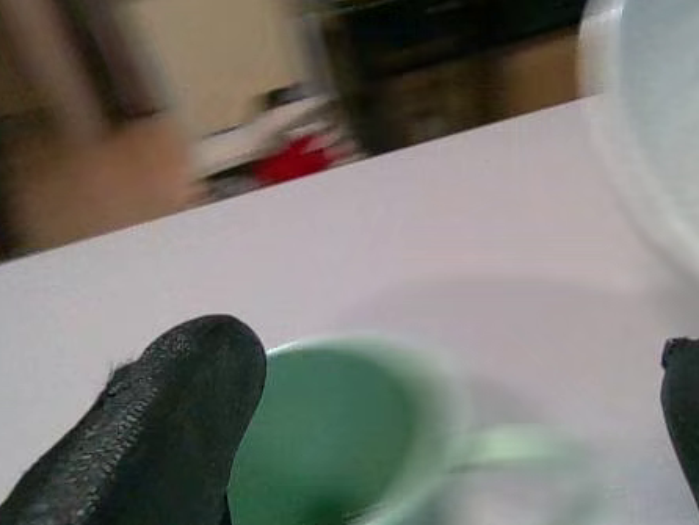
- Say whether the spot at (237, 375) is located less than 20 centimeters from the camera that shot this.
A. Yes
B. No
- A
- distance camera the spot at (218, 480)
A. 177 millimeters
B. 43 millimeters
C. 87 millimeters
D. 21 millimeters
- C
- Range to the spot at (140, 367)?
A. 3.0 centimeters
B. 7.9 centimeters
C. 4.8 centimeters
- B
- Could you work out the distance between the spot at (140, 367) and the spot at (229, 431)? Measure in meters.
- 0.019 meters
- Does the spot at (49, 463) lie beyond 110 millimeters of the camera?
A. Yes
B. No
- B
